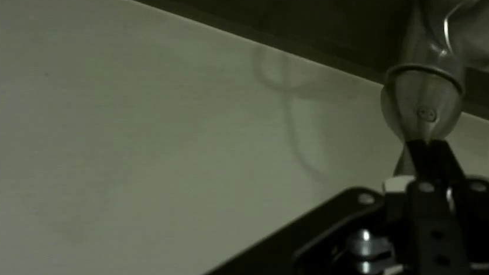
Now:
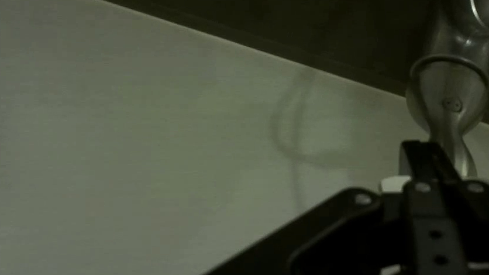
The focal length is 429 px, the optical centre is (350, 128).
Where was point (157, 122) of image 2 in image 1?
[124, 109]
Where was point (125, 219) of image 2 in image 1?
[98, 209]
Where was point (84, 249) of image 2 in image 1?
[57, 239]
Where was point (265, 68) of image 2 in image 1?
[237, 51]
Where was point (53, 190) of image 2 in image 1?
[20, 180]
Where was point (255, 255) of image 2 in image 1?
on the gripper
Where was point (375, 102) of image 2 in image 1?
[351, 88]
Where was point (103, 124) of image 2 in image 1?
[67, 111]
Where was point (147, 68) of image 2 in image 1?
[111, 50]
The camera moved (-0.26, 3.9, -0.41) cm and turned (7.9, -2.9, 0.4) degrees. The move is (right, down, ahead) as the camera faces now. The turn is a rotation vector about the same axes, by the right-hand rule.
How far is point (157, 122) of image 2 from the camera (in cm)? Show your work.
Same point in image 1: (124, 109)
Lens distortion: small
Without the rotation = (124, 109) rotated by (-7.9, 2.9, -0.4) degrees = (150, 170)
Shift in y = 170 - 122 = 48 px
Pixels from centre = 170 - 128 = 42 px
Depth = (focal length * move down - pixels from centre * move ahead) / shift = (429 * 3.9 - 42 * (-0.41)) / 48 = (1673.1 - (-17.22)) / 48 = 1690.32 / 48 = 35.2 cm
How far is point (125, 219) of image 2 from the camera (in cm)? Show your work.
Same point in image 1: (98, 209)
Lens distortion: small
Without the rotation = (98, 209) rotated by (-7.9, 2.9, -0.4) degrees = (119, 271)
Shift in y = 271 - 219 = 52 px
Pixels from centre = 271 - 128 = 143 px
Depth = (focal length * move down - pixels from centre * move ahead) / shift = (429 * 3.9 - 143 * (-0.41)) / 52 = (1673.1 - (-58.63)) / 52 = 1731.73 / 52 = 33.3 cm
